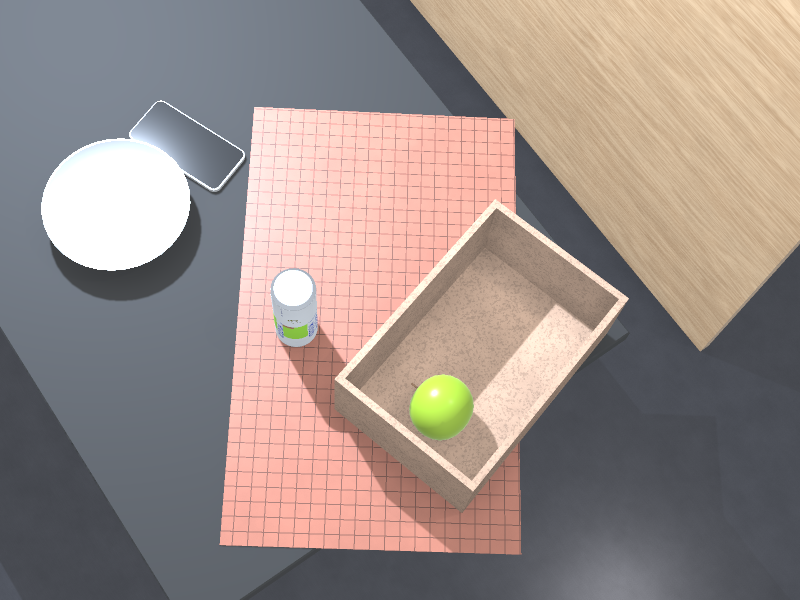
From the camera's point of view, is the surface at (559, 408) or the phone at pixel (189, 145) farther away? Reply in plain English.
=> The surface at (559, 408), it's more distant.
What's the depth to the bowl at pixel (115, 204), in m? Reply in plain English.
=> Estimated at 1.51 meters.
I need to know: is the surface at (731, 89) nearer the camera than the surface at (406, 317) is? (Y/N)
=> N
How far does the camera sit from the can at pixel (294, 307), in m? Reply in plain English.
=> Roughly 1.33 meters.
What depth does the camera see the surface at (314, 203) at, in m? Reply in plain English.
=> Somewhere near 1.53 meters.
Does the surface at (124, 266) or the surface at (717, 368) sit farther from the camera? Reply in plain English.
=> I think the surface at (717, 368).
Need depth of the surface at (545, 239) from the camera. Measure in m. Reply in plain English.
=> Looks like 1.40 meters.
